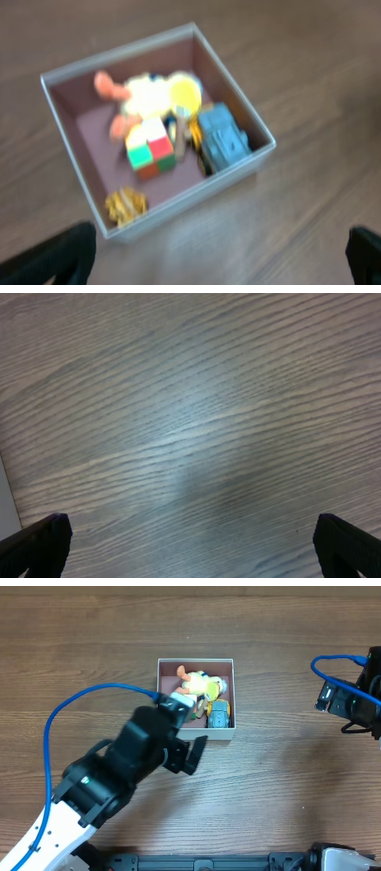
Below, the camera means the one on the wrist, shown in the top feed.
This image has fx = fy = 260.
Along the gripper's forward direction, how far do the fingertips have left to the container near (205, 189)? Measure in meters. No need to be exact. 0.14
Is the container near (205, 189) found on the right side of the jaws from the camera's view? no
